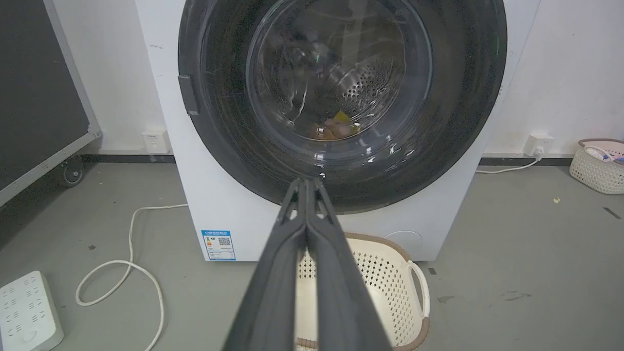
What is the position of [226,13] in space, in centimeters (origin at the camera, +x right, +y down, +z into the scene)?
(-12.0, -23.0, 34.4)

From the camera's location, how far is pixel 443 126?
417 millimetres

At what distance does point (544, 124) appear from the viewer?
105.4 cm

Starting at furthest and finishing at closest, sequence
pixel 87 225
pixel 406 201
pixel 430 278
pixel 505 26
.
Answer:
pixel 87 225, pixel 430 278, pixel 406 201, pixel 505 26

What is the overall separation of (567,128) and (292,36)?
52.97 inches

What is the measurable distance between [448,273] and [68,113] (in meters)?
1.389

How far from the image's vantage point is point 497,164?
1.134m

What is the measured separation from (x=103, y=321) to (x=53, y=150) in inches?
26.46

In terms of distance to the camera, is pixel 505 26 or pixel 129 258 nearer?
pixel 505 26

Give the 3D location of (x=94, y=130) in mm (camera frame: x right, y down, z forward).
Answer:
(-914, -190, 1013)

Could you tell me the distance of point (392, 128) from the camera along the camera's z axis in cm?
47.9

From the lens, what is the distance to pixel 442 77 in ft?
1.265

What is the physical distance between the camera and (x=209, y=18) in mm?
340

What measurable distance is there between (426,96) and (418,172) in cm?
13.5

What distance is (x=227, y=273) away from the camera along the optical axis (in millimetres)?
664

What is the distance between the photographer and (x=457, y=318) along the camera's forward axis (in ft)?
1.898

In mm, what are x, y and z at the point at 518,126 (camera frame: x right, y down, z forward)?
(893, -211, 1056)

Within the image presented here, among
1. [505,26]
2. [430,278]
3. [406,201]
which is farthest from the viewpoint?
[430,278]

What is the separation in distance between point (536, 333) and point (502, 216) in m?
0.422

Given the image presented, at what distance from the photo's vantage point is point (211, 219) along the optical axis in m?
0.577

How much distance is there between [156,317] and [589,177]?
63.99 inches

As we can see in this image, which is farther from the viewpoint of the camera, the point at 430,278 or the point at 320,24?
the point at 430,278

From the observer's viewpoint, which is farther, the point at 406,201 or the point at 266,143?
the point at 406,201
